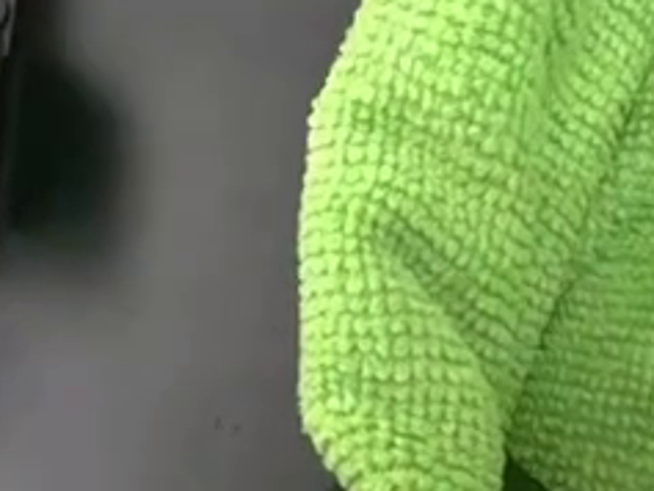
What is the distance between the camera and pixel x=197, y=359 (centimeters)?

~14.1 centimeters.

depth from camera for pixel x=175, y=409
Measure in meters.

~0.140 meters.

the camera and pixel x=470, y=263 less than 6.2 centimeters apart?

No.

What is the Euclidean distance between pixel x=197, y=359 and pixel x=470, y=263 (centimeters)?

~5.9 centimeters.

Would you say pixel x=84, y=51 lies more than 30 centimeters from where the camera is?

No.

